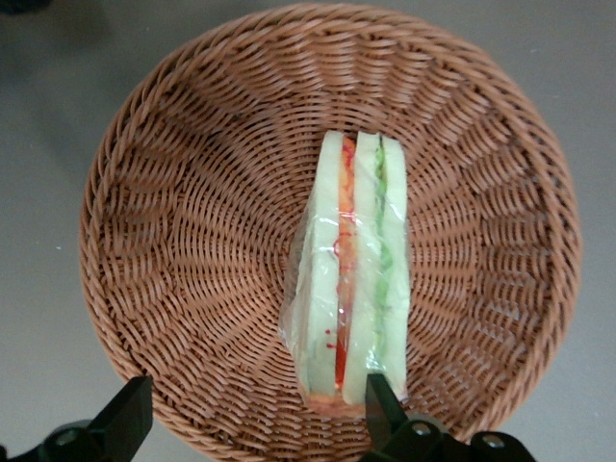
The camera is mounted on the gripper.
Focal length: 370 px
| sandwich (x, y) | (351,280) |
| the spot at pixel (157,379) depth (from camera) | 0.247 meters |
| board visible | no |
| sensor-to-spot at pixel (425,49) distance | 0.195 meters |
